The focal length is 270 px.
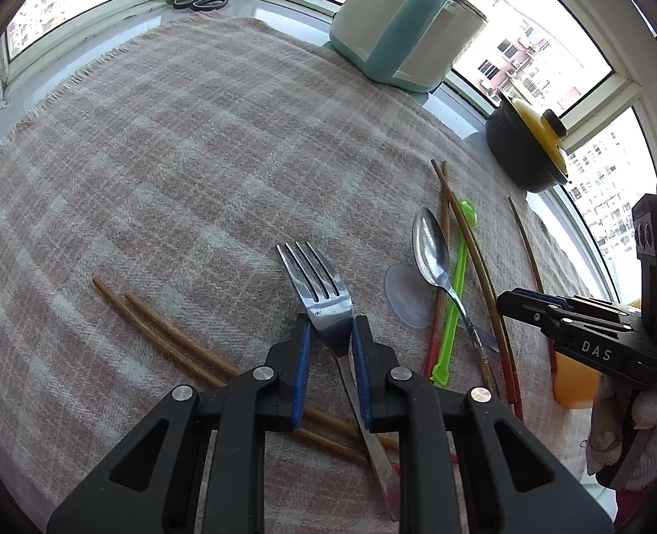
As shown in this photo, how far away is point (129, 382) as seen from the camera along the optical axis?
0.085 metres

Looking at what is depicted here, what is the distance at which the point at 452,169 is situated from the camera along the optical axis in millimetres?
232

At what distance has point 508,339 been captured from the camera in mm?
171

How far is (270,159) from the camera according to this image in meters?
0.153

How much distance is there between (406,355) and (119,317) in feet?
0.497

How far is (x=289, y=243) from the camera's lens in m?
0.139

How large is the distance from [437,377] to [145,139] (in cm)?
22.7

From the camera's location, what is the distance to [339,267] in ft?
0.476

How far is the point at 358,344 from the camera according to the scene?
10.0 centimetres

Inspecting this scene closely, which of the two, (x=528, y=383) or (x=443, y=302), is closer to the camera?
(x=443, y=302)

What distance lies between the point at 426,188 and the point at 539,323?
138mm

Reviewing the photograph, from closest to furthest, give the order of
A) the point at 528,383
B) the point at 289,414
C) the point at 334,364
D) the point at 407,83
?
the point at 289,414, the point at 334,364, the point at 528,383, the point at 407,83

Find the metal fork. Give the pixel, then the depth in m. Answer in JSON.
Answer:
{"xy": [315, 280], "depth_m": 0.126}

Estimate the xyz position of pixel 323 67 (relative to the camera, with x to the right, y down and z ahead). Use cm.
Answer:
(-0.6, -20.4, 21.7)

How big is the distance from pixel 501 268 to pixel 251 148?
0.231 metres

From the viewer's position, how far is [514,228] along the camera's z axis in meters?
0.250

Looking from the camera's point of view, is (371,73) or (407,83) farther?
(407,83)

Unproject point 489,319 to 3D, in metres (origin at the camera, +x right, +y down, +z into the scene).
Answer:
(0.128, 0.043, 0.181)
